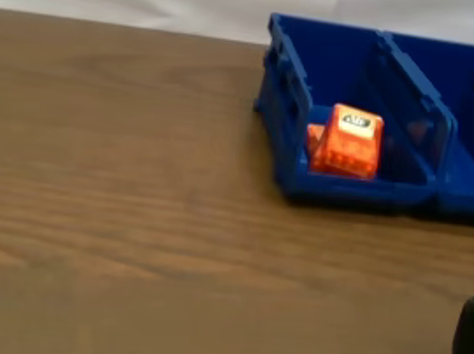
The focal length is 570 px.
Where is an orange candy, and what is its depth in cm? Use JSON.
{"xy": [346, 155], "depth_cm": 38.5}
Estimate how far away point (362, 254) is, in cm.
36.5
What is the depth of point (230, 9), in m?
0.601
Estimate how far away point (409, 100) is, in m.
0.411
